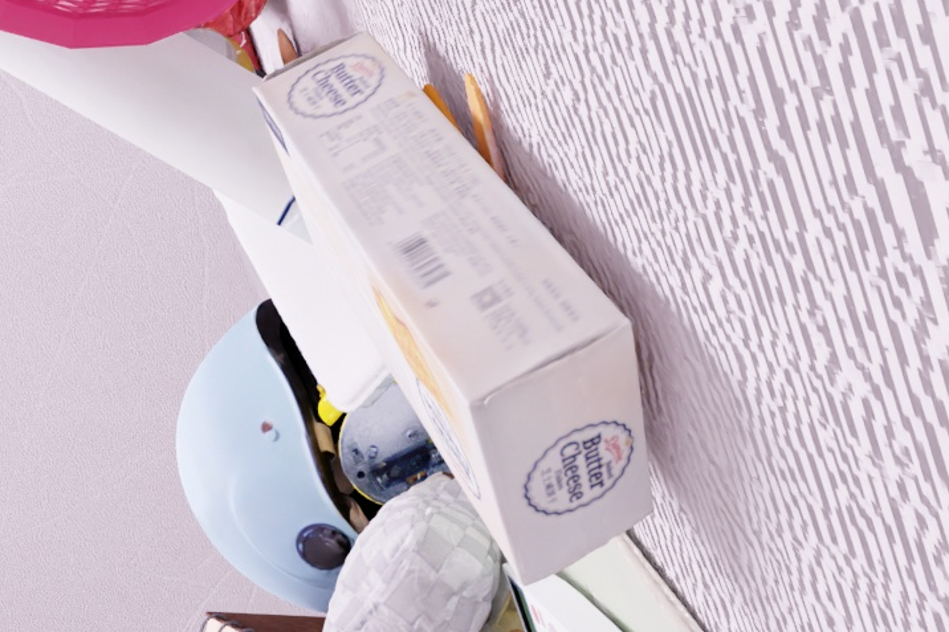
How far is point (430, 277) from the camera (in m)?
0.434
